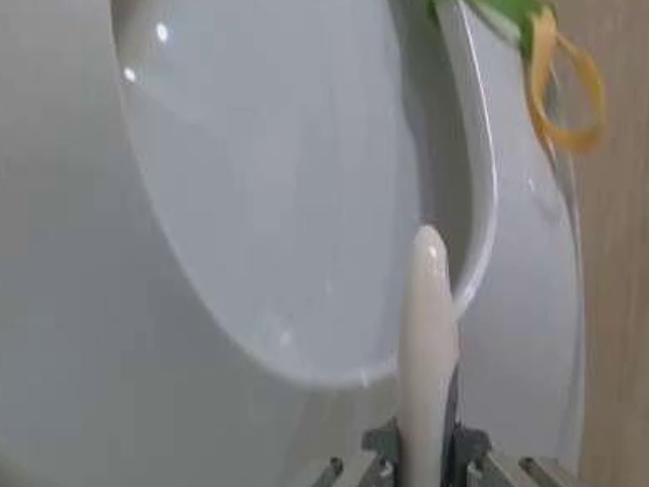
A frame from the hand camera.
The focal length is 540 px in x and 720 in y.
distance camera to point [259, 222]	11.8 inches
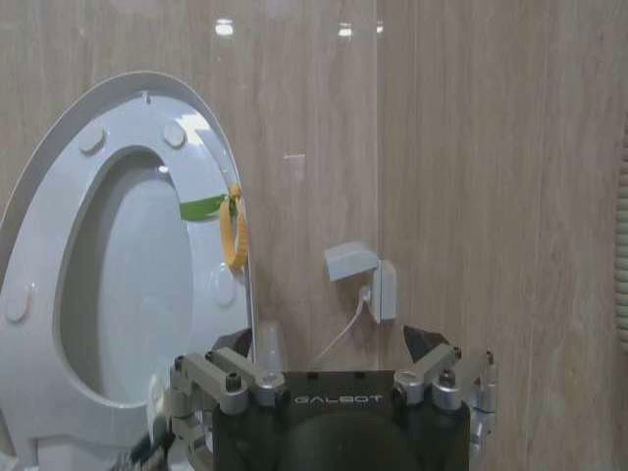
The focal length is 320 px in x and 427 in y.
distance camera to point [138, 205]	21.3 inches
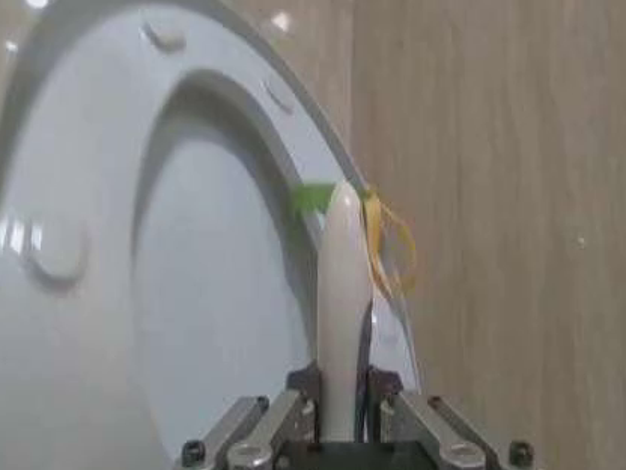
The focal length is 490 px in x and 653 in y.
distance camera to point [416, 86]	37.0 inches
